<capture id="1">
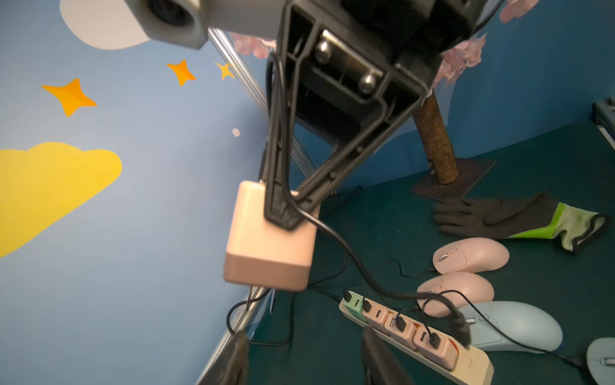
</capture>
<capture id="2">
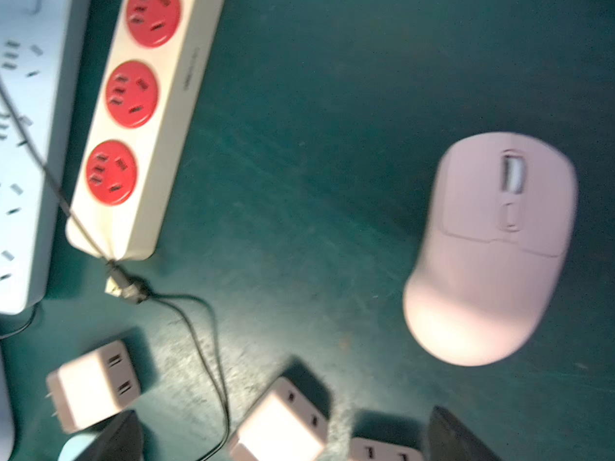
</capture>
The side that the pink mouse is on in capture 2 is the right.
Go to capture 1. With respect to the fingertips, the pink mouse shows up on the right side of the frame.
